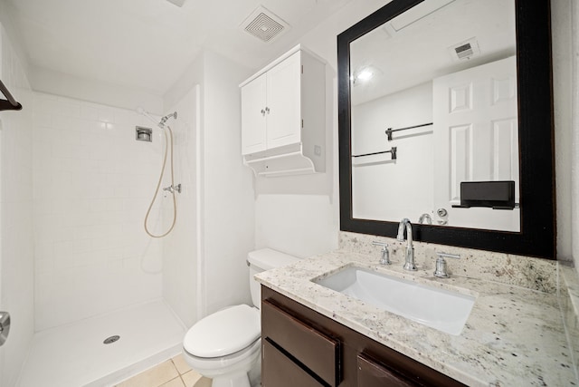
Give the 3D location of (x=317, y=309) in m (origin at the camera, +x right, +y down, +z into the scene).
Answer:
(0.09, 0.37, 0.71)

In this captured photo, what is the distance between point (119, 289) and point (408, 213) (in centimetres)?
282

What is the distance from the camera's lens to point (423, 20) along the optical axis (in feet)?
3.37

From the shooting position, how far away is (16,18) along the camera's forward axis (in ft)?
4.55

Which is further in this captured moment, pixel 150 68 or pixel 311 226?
pixel 150 68

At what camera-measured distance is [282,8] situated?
1.34 metres

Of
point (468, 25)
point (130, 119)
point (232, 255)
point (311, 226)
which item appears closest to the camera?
point (468, 25)

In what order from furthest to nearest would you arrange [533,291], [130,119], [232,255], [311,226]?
[130,119], [232,255], [311,226], [533,291]

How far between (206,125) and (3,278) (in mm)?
1408

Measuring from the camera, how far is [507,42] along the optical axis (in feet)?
2.70

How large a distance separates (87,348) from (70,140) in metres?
1.83

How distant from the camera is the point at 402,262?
3.45 ft

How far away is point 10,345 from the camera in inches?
50.9

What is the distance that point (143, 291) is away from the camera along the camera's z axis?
8.00 ft

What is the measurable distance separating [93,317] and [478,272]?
10.1 ft

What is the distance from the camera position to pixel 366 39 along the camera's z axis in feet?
4.00

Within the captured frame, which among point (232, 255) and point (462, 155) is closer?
point (462, 155)

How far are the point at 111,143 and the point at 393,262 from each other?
109 inches

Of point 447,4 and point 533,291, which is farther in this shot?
point 447,4

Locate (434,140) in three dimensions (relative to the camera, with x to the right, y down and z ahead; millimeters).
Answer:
(653, -236, 991)

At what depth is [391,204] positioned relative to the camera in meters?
1.13

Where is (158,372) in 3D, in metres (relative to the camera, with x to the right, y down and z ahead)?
(-0.93, 1.27, 1.57)

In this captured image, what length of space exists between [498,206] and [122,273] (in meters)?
3.08
